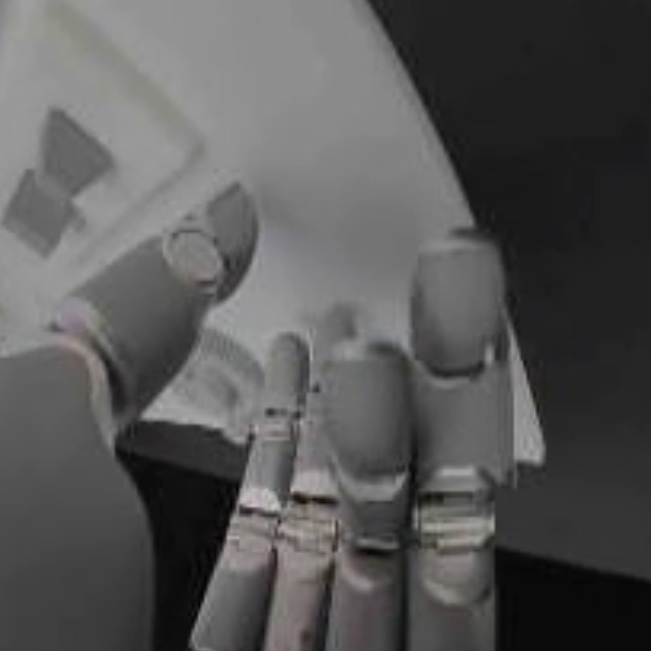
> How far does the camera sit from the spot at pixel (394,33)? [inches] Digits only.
3.5
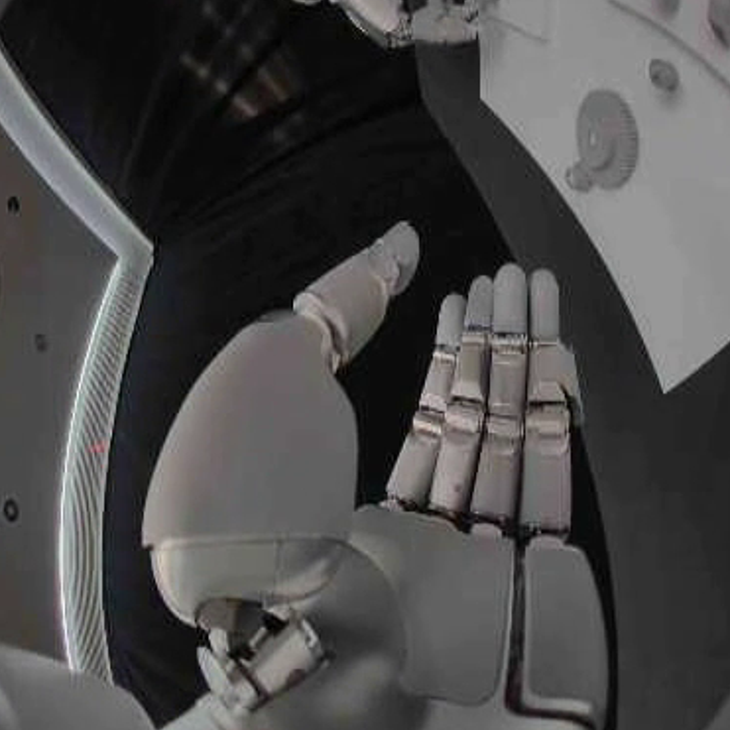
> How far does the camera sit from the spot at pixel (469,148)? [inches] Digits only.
17.5
